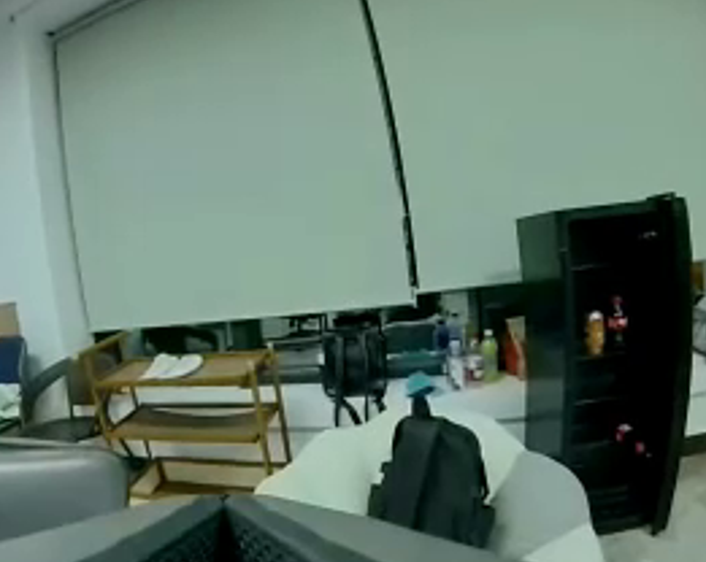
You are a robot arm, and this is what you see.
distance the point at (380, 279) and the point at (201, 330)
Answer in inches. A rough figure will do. 53 inches
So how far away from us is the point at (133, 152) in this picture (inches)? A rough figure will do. 69 inches
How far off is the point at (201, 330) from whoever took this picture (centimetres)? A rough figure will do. 247 centimetres
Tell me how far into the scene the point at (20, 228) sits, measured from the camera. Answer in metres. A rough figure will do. 1.64 metres
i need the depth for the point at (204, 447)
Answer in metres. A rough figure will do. 1.59 metres
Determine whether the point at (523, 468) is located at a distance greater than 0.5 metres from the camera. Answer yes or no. Yes
